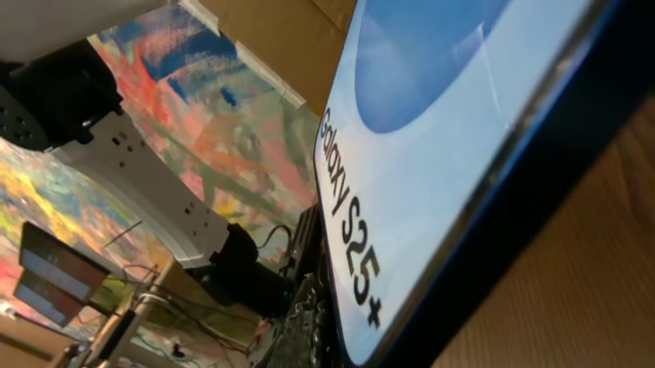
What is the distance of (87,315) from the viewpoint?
2.18 metres

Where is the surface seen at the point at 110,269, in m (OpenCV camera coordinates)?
(-0.928, 0.377, 1.425)

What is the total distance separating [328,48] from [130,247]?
1434 millimetres

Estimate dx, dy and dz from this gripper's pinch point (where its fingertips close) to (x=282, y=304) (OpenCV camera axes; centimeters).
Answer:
(-5.8, 13.8, 37.5)

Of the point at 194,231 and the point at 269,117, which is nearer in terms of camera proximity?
the point at 194,231

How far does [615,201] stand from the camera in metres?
0.25

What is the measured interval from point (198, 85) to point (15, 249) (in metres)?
1.84

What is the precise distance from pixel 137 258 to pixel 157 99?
39.57 inches

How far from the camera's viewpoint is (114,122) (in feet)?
1.08

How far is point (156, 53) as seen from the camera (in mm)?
910

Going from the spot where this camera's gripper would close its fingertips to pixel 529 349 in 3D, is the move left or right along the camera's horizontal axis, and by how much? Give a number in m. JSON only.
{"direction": "right", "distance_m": 0.143}

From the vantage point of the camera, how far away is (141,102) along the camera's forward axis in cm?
102.8

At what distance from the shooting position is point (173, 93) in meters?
0.98

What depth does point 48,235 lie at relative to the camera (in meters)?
1.30

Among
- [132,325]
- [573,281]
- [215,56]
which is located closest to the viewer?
[573,281]

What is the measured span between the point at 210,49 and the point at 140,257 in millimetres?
1223

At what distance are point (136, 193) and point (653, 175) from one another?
44.8 cm

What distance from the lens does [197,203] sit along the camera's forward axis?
1.324 feet

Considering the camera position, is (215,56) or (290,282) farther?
(215,56)

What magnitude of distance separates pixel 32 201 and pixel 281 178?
130.9 cm

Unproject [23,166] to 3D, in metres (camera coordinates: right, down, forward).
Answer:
(-1.273, -0.069, 1.389)

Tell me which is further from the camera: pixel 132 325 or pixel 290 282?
pixel 132 325

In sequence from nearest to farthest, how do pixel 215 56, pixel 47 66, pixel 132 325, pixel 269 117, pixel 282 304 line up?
pixel 47 66, pixel 282 304, pixel 215 56, pixel 269 117, pixel 132 325

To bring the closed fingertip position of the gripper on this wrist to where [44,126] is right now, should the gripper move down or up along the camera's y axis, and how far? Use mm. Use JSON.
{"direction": "up", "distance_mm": 83}

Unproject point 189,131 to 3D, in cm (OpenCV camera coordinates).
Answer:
(-43.3, -16.5, 106.7)

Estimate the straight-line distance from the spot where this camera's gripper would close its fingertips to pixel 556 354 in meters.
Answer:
0.21

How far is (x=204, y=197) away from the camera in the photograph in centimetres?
127.3
